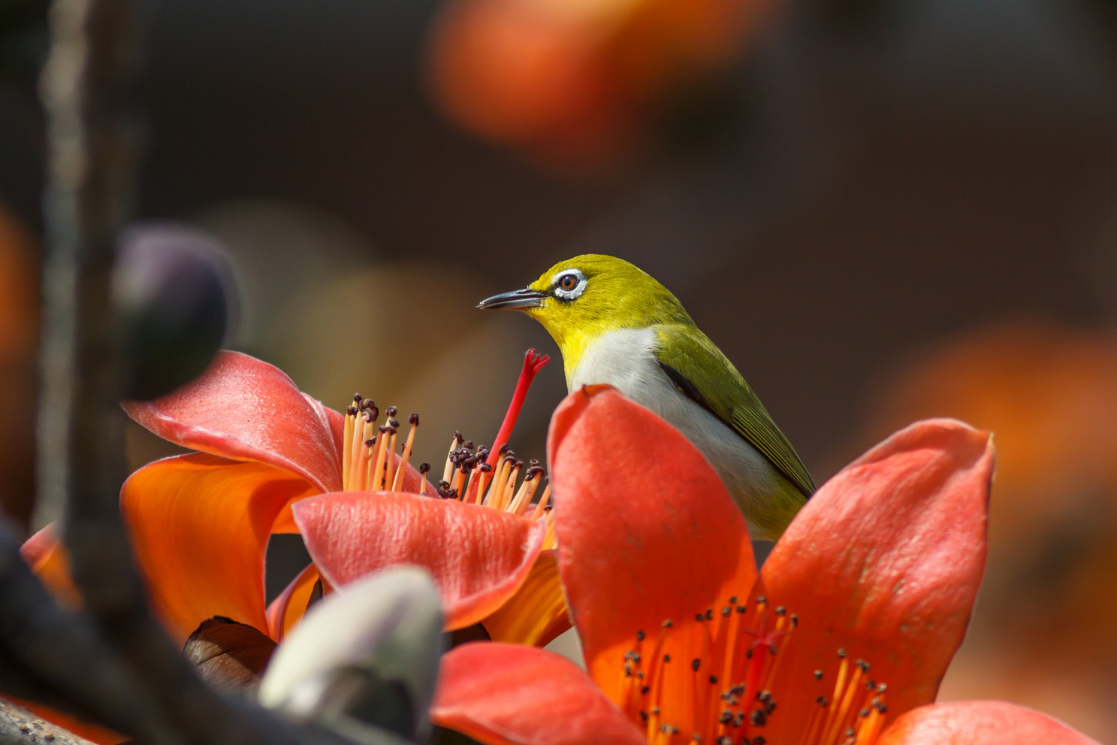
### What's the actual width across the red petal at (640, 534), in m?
about 0.03 meters

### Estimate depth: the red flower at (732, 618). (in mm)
about 303 millimeters

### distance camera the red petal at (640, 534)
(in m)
about 0.28 meters

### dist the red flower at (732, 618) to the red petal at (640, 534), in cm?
about 3 centimeters

